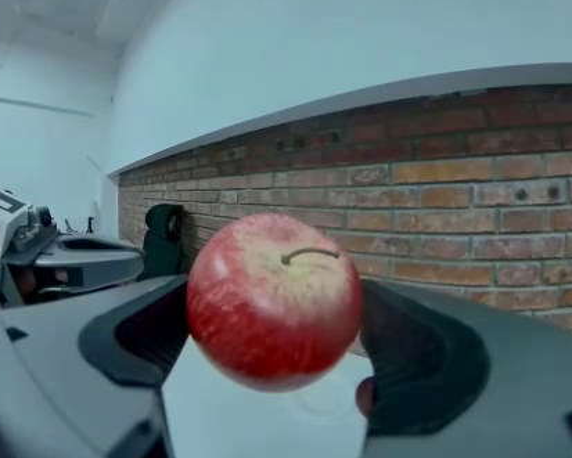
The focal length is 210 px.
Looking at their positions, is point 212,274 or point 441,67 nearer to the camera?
point 212,274

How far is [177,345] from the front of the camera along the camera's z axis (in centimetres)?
8.0

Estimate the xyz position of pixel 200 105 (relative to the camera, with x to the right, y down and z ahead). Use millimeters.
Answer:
(-326, -447, 654)

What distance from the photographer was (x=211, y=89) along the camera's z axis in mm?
612

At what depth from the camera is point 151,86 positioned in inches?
37.16

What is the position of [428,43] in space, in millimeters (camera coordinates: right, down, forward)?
(281, -337, 252)

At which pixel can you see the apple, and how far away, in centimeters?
(273,302), 6.7 centimeters

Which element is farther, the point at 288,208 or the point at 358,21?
the point at 288,208

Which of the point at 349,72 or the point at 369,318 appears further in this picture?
the point at 349,72

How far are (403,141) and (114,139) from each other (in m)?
2.277

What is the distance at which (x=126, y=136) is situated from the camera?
4.057ft

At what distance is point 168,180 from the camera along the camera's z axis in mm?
1125

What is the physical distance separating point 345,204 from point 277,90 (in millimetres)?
353

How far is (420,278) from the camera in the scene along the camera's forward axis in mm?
465

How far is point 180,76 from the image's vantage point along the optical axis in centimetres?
73.6

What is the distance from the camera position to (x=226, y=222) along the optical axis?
843 millimetres

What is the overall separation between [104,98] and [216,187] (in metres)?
2.207

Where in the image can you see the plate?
(327, 400)
